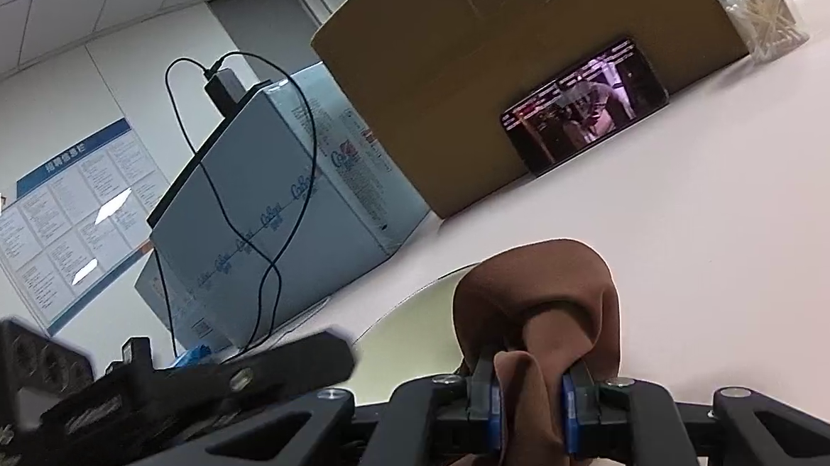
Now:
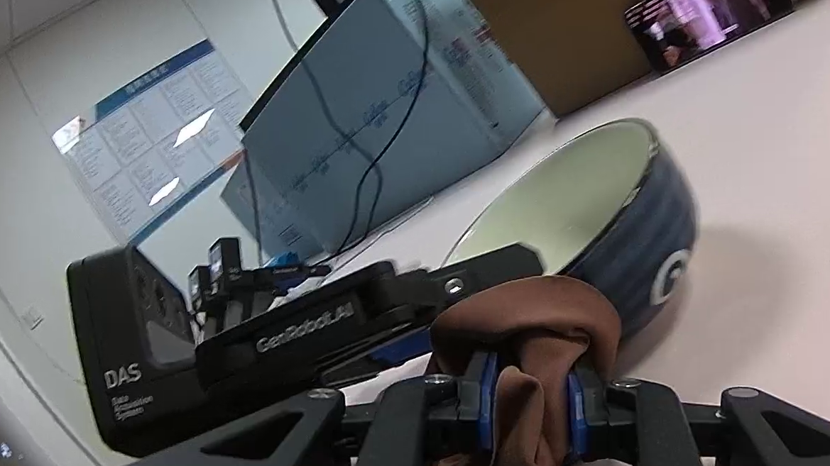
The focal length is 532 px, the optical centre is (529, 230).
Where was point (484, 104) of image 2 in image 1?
[373, 206]
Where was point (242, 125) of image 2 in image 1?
[150, 221]
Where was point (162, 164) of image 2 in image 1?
[81, 246]
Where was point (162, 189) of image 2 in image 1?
[81, 271]
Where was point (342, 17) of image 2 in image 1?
[237, 119]
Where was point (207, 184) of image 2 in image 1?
[125, 268]
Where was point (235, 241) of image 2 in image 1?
[146, 341]
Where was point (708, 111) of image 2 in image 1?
[567, 225]
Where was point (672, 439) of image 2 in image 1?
on the gripper
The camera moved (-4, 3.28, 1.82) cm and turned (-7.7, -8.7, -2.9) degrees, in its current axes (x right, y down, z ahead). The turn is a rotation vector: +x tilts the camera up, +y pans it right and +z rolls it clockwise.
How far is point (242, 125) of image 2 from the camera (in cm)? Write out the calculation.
Same point in image 1: (150, 221)
Lens distortion: too large to triangulate
Depth ≈ 91.4 cm
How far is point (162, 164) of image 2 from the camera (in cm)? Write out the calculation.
Same point in image 1: (81, 246)
Lens distortion: too large to triangulate
Depth ≈ 238.7 cm
